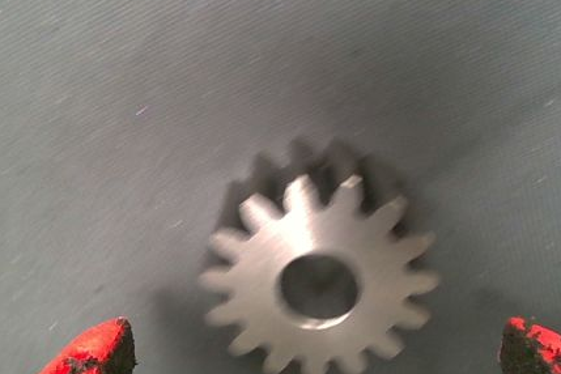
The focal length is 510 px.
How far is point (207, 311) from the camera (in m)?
0.120
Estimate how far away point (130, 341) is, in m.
0.093
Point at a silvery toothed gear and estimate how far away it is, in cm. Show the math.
Position in the image: (336, 229)
Endpoints: (212, 290), (408, 266)
Size in pixels = √((408 - 212)² + (290 - 266)²) = 197 px
Physical size ≈ 3.5 cm
Distance = focal length · physical size / size in pixels = 510 · 3.5 / 197 = 9.1 cm
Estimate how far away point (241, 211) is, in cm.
10.9
